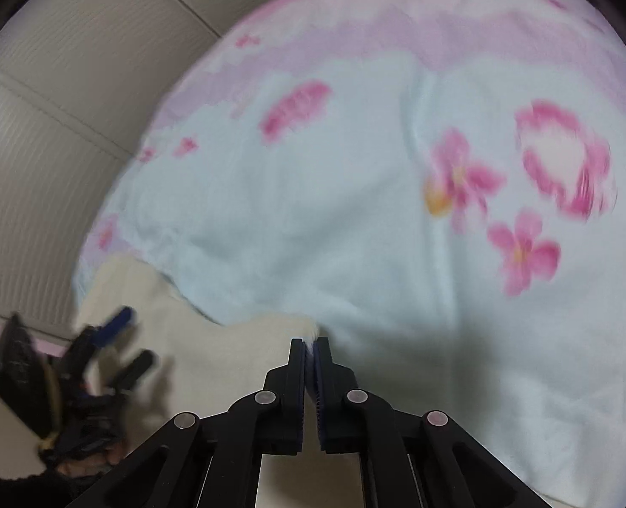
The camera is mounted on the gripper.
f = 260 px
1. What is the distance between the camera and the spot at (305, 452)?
4 inches.
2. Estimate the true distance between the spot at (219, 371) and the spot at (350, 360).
3 inches.
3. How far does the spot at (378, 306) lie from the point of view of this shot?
5 inches.
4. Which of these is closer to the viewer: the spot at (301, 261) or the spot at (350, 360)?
The spot at (350, 360).
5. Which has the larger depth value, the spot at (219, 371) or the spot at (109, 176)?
The spot at (109, 176).
